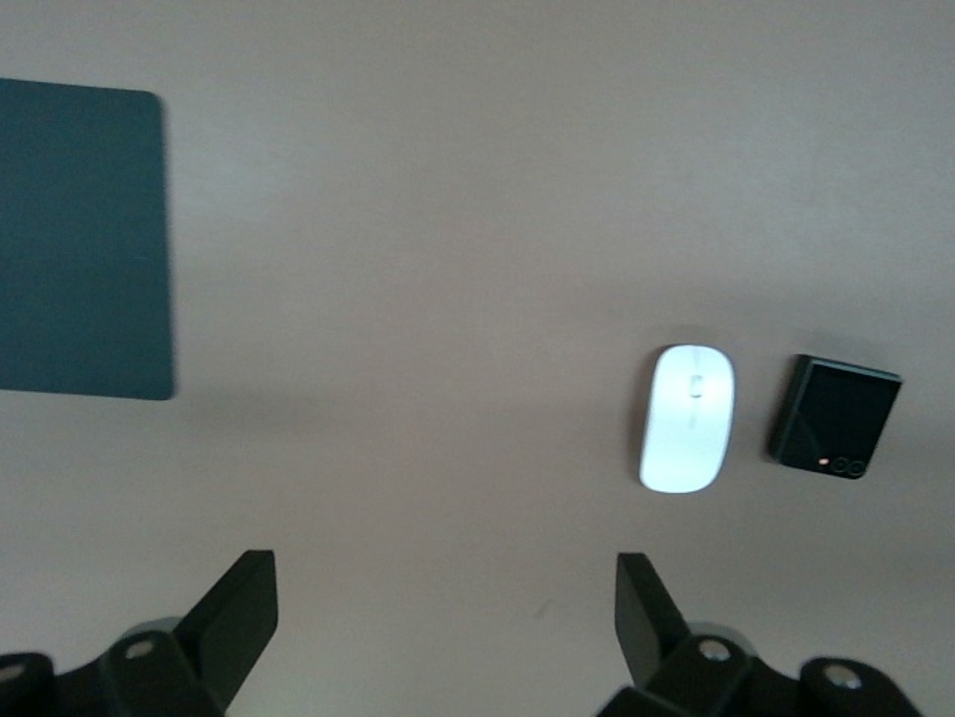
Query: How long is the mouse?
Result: Roughly 11 cm
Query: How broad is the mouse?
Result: Roughly 6 cm
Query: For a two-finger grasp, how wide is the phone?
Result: Roughly 8 cm
